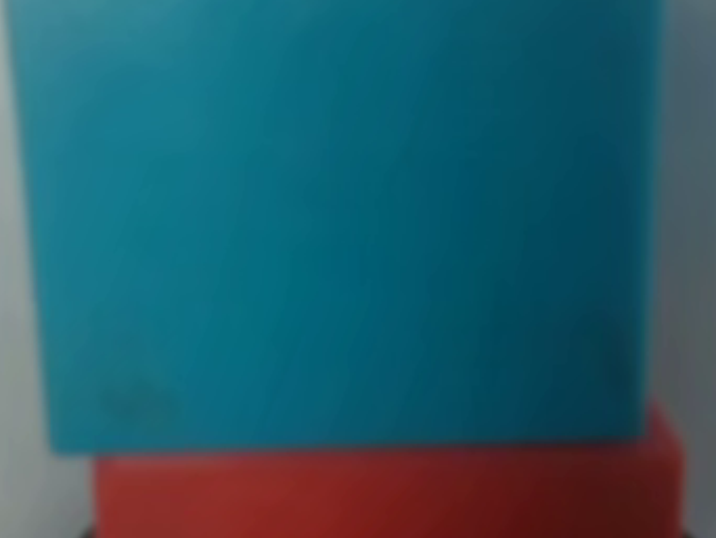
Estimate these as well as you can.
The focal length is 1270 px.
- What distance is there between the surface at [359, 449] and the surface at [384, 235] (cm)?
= 1.7
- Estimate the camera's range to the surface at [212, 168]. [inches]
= 3.5
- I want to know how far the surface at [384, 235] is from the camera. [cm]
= 9.0
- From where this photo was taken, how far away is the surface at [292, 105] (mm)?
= 87
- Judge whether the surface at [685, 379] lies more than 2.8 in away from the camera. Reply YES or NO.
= YES
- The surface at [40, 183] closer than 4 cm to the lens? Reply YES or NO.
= NO
